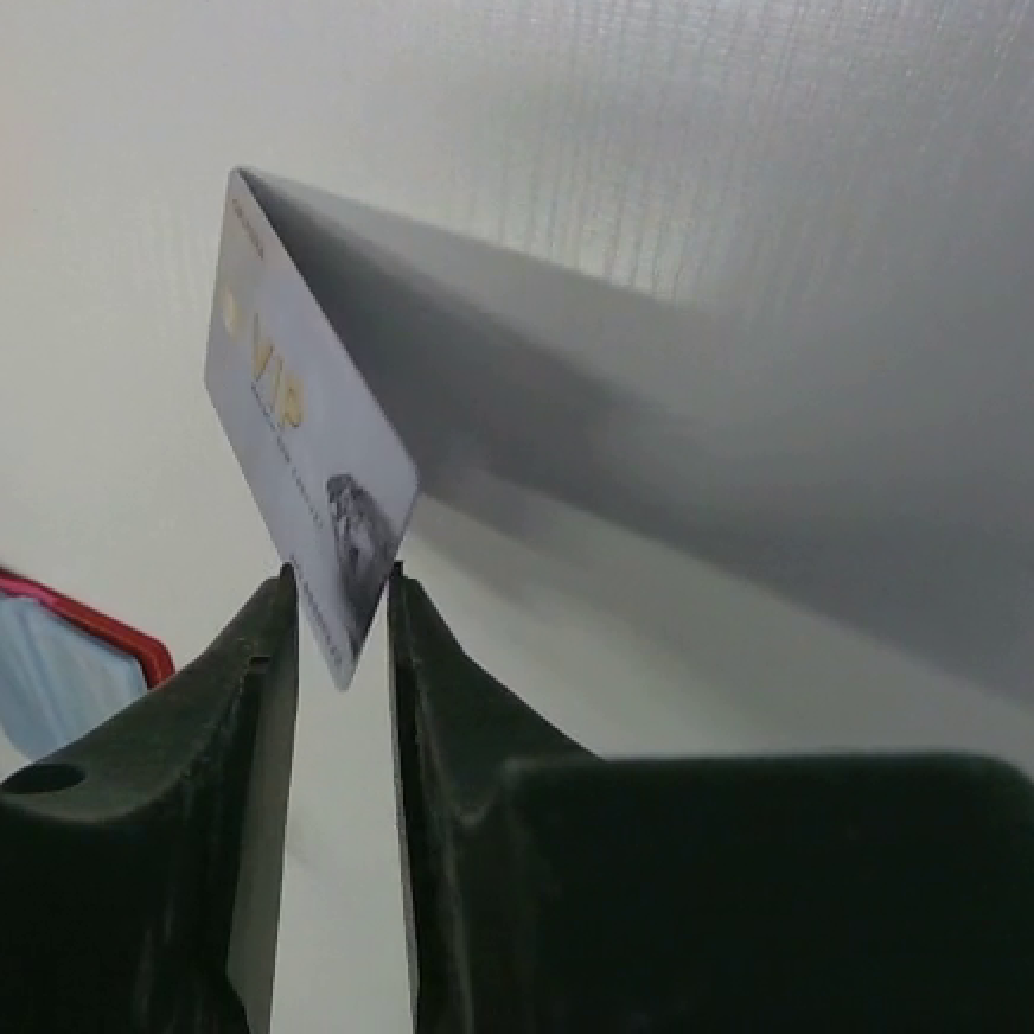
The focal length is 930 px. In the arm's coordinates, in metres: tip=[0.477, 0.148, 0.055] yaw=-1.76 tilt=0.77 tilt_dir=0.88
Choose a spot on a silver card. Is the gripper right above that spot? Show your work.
Silver card: pixel (292, 406)
Going straight down, the gripper lands at: (343, 593)
Gap right in the picture ~ -0.022 m
Gap up in the picture ~ 0.021 m
Picture right, in the arm's axes = (cos(yaw), sin(yaw)) = (cos(-1.76), sin(-1.76)) = (-0.188, -0.982)
Picture up, in the arm's axes = (-sin(yaw), cos(yaw)) = (0.982, -0.188)
Move = gap right * picture right + gap up * picture up = -0.022 * (-0.188, -0.982) + 0.021 * (0.982, -0.188) = (0.025, 0.018) m
New position = tip + move = (0.477, 0.148) + (0.025, 0.018) = (0.502, 0.166) m
Distance to move = sqrt(0.025**2 + 0.018**2) = 0.031 m
Lined up (within 0.02 m)? 0.031 >= 0.02, so no
